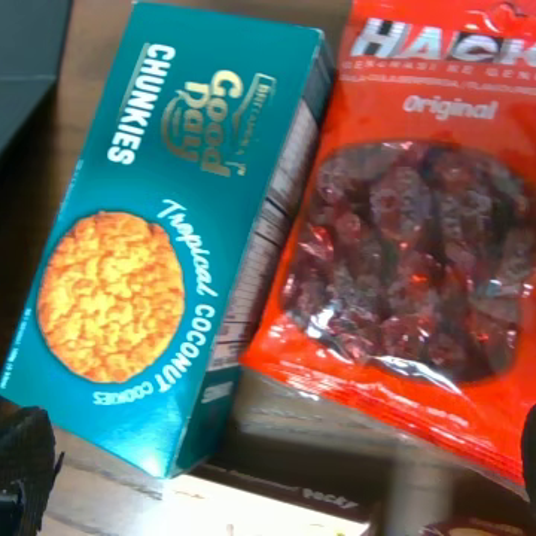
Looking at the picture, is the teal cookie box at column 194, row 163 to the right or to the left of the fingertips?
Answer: left
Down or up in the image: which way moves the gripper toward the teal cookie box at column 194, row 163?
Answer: up
